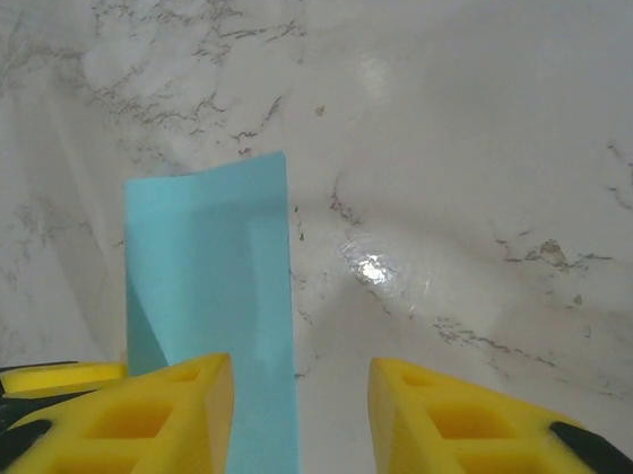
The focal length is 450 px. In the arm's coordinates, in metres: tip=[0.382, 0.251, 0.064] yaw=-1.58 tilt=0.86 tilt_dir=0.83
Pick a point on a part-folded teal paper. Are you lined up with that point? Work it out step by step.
Part-folded teal paper: pixel (207, 236)
Spot straight below the gripper: (411, 342)
Gap right in the image ≈ -0.094 m
Gap up in the image ≈ 0.032 m
Image right, in the arm's axes = (cos(yaw), sin(yaw)) = (cos(-1.58), sin(-1.58)) = (-0.009, -1.000)
Image up, in the arm's axes = (-sin(yaw), cos(yaw)) = (1.000, -0.009)
Move = gap right · image right + gap up · image up = -0.094 · (-0.009, -1.000) + 0.032 · (1.000, -0.009) = (0.033, 0.094) m
Goal = tip + move = (0.382, 0.251) + (0.033, 0.094) = (0.415, 0.345) m
Distance to move = √(0.033² + 0.094²) = 0.100 m
Lined up (within 0.02 m)? 0.100 ≥ 0.02, so no
